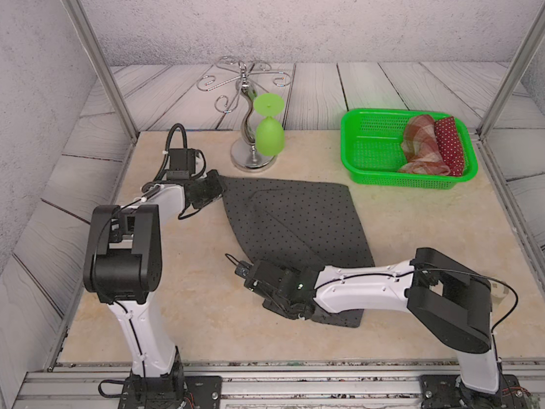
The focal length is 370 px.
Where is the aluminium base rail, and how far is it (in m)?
(324, 406), 0.737 m
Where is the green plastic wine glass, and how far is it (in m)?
(271, 136), 1.012 m
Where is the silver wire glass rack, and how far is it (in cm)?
(246, 157), 116.7 cm
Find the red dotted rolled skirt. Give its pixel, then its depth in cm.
(449, 144), 107.1 cm
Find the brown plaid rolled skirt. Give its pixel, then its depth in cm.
(420, 145), 106.2 cm
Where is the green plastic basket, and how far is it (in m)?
(372, 153), 1.179 m
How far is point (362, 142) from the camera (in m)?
1.202
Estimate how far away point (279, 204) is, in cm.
103.0
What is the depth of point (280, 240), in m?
0.946
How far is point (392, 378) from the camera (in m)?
0.778
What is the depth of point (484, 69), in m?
1.094
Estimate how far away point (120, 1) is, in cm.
94.0
